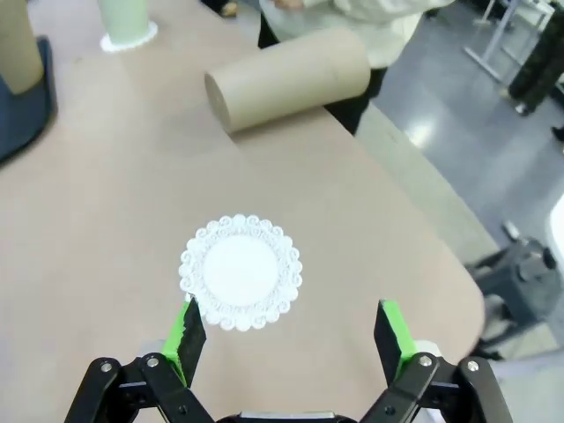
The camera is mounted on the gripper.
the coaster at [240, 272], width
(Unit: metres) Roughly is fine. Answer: I'd estimate 0.10 m.
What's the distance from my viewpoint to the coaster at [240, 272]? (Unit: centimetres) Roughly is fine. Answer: That's 25 cm.
